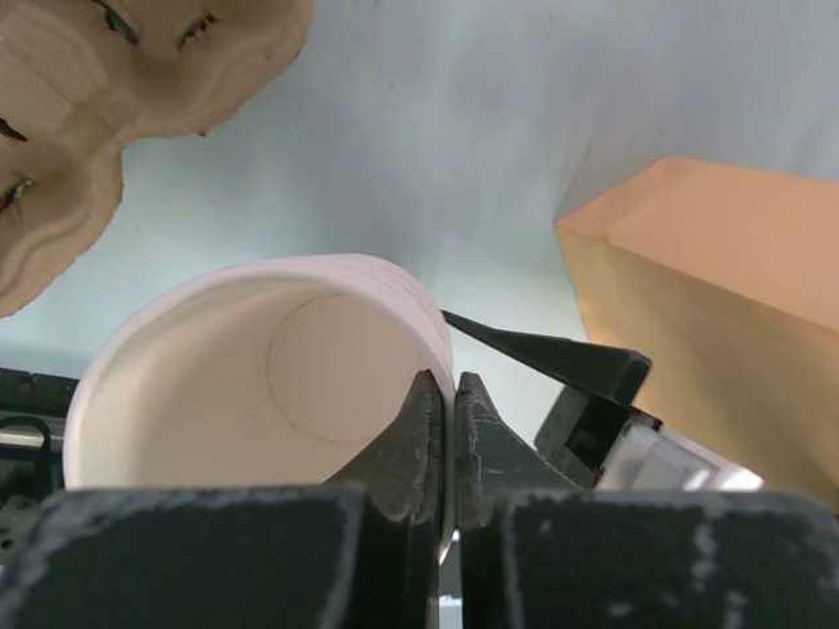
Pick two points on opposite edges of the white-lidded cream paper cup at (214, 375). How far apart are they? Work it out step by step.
Actual size ≈ 8.3 cm
Opposite edges: (80, 383), (452, 361)
Size in pixels = √((452 − 80)² + (383 − 361)²) = 373 px
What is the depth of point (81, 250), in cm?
22.9
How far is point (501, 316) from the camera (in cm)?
42.0
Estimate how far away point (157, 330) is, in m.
0.13
